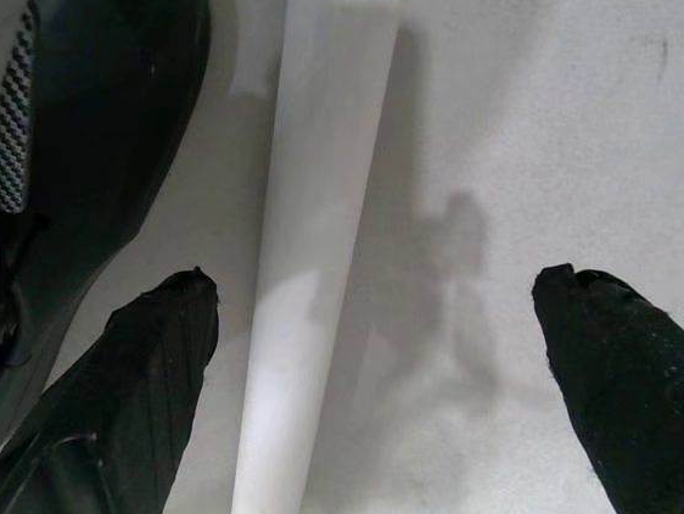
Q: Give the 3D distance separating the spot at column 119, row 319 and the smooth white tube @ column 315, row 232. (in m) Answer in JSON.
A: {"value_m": 0.115}
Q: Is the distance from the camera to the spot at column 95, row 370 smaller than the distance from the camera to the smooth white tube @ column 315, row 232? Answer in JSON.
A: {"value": true}
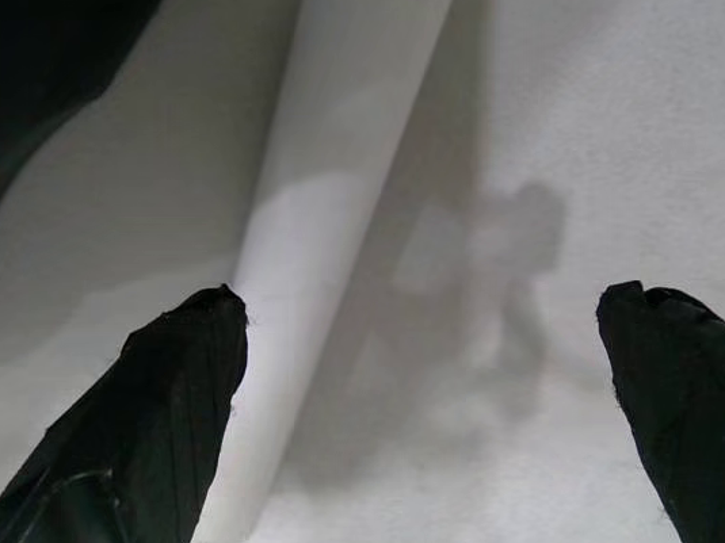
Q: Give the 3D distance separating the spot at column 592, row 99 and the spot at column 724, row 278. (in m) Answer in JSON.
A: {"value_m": 0.082}
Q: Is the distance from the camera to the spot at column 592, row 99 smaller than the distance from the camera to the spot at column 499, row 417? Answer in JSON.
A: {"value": true}
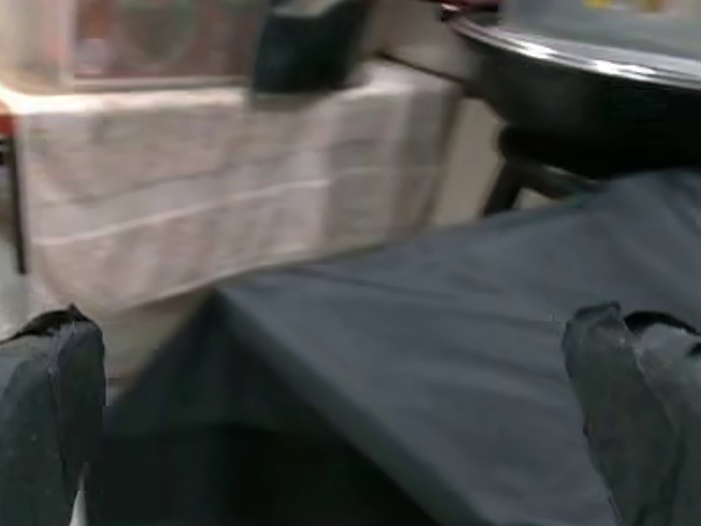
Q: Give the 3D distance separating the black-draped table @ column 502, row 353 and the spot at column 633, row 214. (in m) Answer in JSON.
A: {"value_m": 0.265}
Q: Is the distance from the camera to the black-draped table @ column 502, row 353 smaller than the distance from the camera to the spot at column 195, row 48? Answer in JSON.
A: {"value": true}
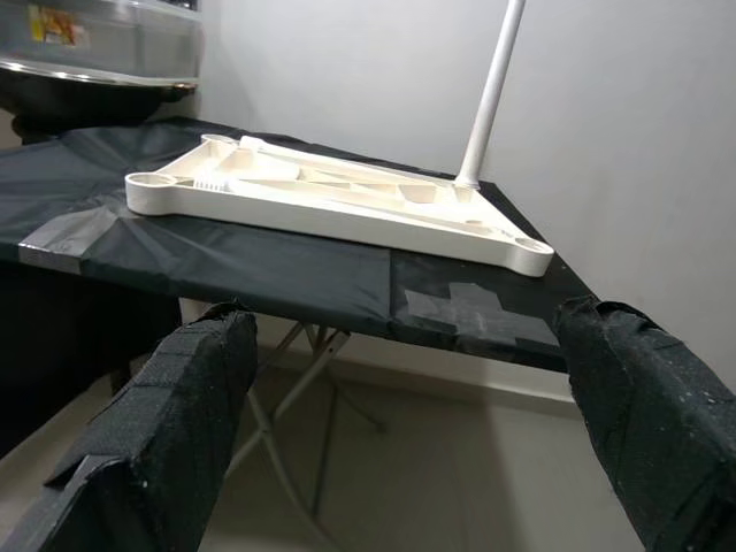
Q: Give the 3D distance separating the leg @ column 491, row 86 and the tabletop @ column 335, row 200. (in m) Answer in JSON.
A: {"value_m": 0.452}
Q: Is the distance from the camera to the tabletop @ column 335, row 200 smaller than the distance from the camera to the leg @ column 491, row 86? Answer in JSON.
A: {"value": true}
